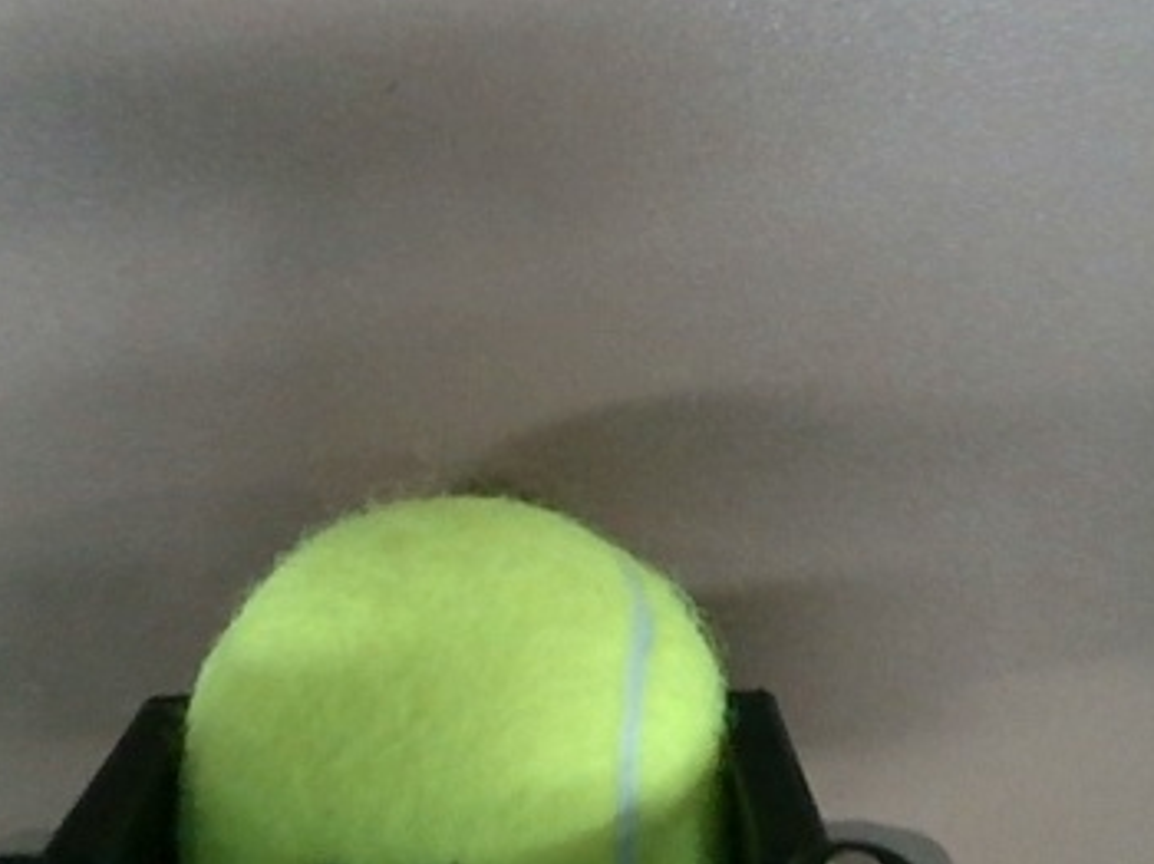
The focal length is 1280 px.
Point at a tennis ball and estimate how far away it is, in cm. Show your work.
Pixel: (459, 713)
Edges: (182, 788), (717, 788)
Apparent size = 717 - 182 = 535 px
Actual size: about 5.6 cm
Depth = focal length * actual size / apparent size = 1280 * 5.6 / 535 = 13.4 cm
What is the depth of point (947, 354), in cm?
17.0
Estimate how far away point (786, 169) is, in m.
0.17
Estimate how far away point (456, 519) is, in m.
0.15
